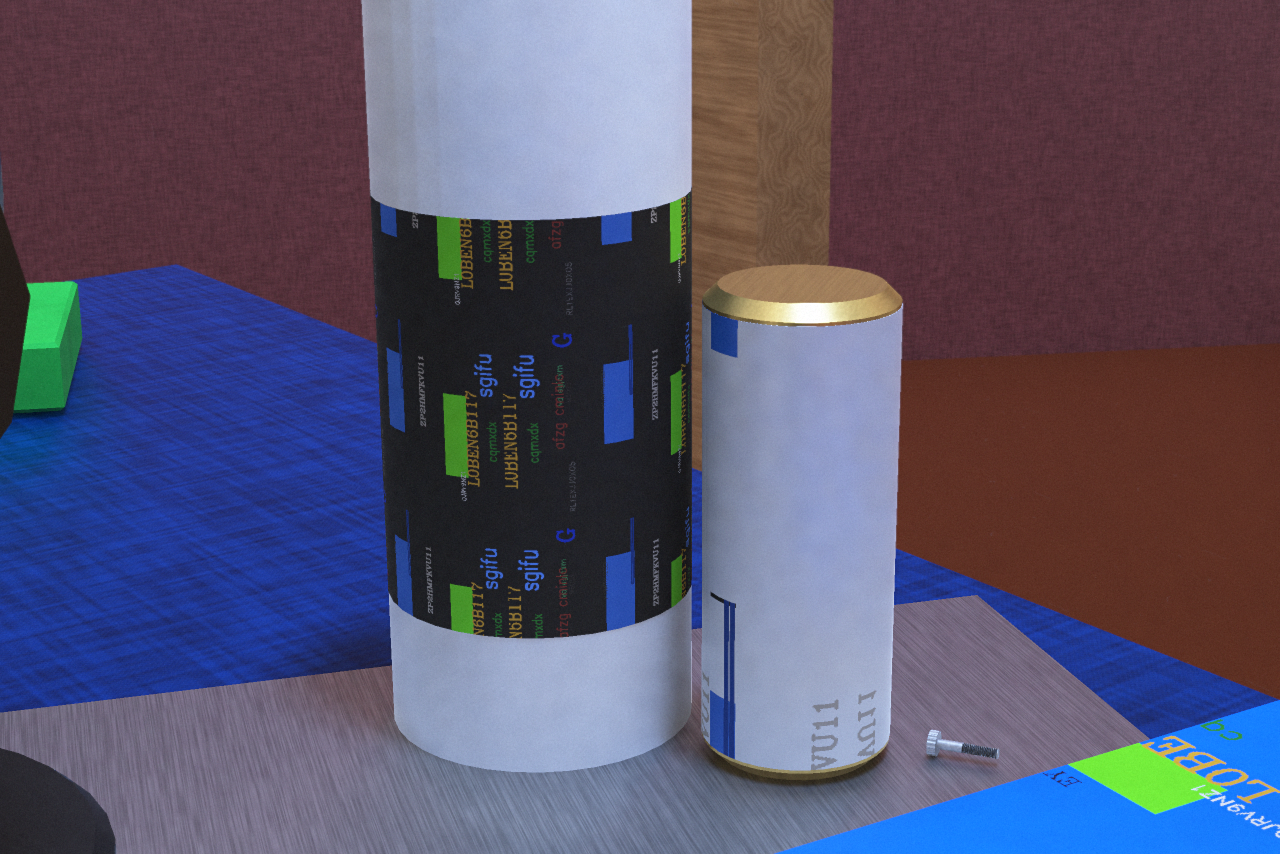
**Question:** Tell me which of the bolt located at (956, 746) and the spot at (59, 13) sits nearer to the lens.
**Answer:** The bolt located at (956, 746)

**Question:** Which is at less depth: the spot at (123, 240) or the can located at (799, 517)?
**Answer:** The can located at (799, 517)

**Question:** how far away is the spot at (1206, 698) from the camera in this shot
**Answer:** 63.3 centimeters

